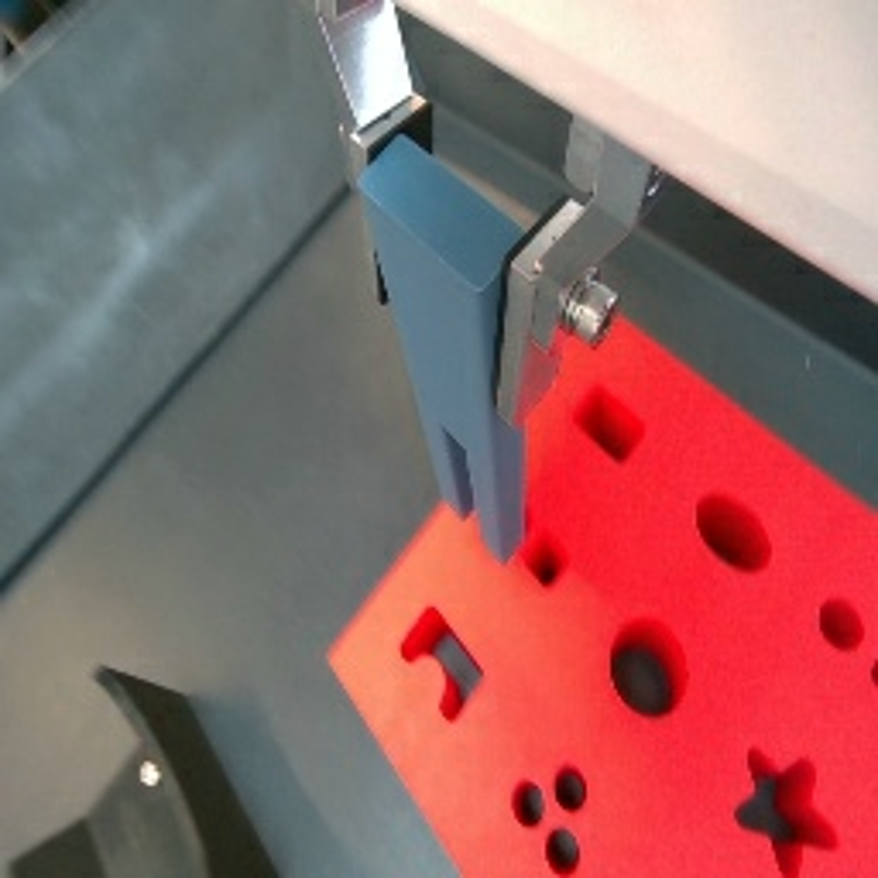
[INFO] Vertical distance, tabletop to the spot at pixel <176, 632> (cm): 0.0
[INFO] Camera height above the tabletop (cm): 32.8
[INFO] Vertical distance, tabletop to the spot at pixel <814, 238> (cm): 27.2
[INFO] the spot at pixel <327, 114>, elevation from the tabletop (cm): 3.2
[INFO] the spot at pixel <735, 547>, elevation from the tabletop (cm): 2.2
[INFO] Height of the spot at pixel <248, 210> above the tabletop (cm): 2.9
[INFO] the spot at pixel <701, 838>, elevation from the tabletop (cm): 5.1
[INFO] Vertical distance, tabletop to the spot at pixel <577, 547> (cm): 5.0
